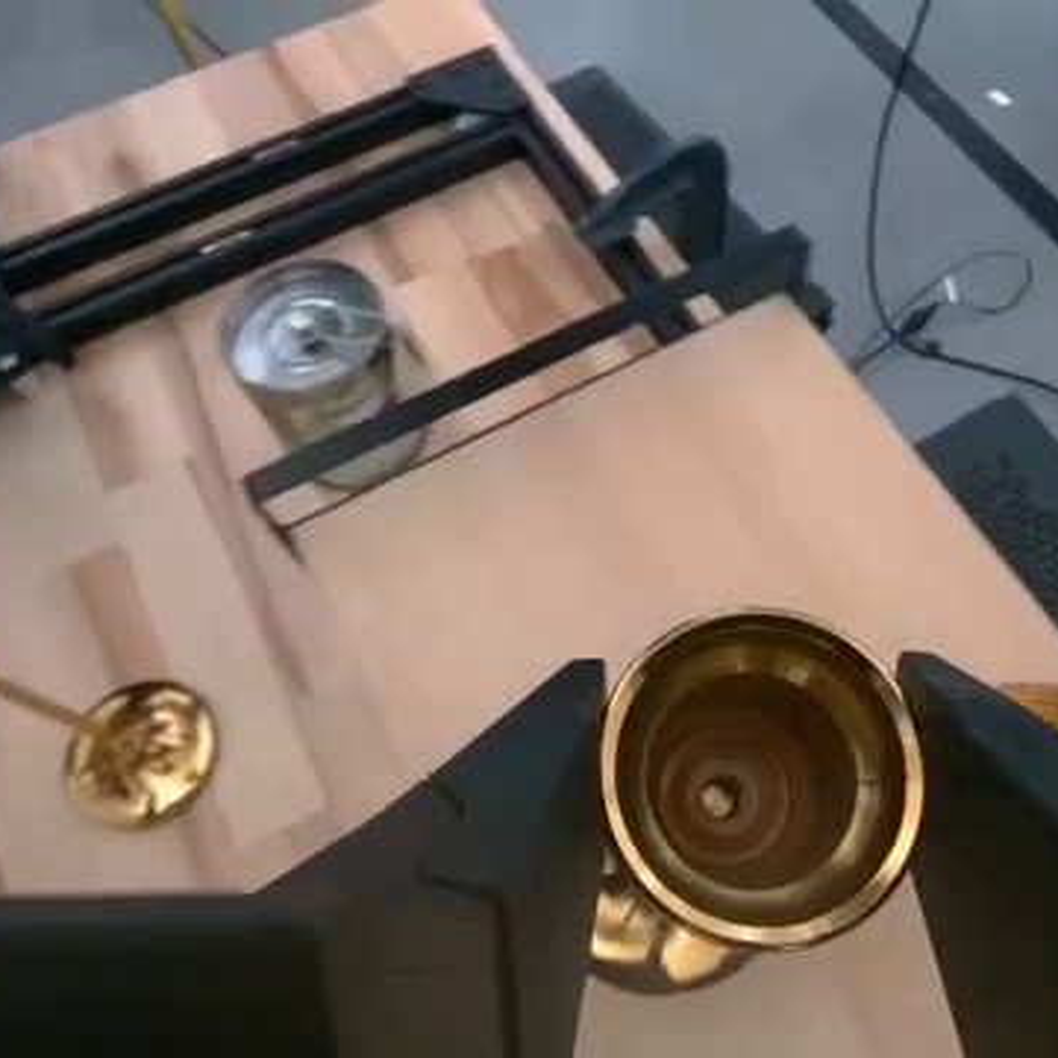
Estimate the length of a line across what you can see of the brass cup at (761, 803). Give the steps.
Actual span ≈ 3.2 cm
Edges: (761, 609), (761, 950)
Span in pixels = 950 - 609 = 341 px
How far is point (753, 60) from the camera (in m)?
1.879
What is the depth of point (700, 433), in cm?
33.2
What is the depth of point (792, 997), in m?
0.256
